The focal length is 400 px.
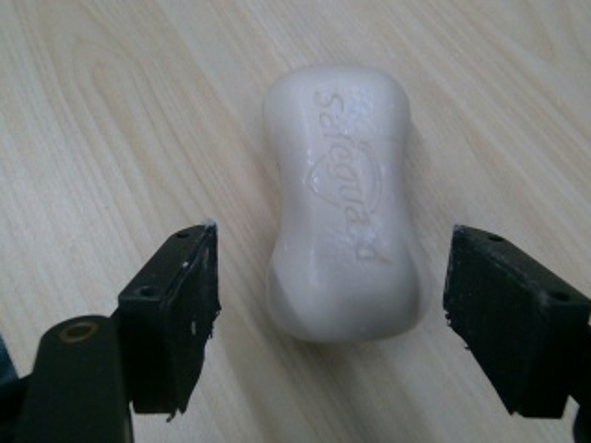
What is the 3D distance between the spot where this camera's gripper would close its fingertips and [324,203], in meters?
0.01

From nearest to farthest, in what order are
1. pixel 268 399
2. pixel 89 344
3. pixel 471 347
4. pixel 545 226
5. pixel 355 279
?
pixel 89 344, pixel 471 347, pixel 355 279, pixel 268 399, pixel 545 226

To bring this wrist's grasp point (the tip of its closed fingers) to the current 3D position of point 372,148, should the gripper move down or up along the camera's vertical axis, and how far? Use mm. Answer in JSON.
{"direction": "up", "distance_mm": 29}

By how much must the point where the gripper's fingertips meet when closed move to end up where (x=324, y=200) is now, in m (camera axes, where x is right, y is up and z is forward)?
(0.000, 0.013, 0.006)

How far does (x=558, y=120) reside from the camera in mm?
167

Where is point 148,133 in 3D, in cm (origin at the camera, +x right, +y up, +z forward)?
(-5.7, 3.4, 15.6)

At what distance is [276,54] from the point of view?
0.17 meters

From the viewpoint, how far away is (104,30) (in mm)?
166

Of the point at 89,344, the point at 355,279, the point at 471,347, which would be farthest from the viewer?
the point at 355,279

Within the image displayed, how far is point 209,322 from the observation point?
91 mm

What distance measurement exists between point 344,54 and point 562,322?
13.7 centimetres

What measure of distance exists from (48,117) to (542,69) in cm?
20.5

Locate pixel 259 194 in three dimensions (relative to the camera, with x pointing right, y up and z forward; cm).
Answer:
(-1.4, 1.0, 15.2)

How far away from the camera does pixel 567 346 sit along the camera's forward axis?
2.64 inches

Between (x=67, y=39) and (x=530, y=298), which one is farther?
(x=67, y=39)

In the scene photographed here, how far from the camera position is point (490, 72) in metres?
0.17

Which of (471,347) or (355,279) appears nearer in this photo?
(471,347)

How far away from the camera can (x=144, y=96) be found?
16.0cm

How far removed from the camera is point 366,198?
0.391ft

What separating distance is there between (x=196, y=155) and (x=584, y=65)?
170 millimetres

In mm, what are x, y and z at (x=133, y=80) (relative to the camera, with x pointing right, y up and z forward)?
(-65, 57, 161)

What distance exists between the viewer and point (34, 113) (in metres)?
0.16

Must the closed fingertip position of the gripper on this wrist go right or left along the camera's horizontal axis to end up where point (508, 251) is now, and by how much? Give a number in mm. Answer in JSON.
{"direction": "right", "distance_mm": 36}

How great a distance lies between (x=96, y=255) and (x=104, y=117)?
55 mm

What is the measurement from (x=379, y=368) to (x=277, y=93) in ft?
0.33

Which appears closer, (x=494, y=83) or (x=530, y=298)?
(x=530, y=298)

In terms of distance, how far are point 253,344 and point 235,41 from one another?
122mm
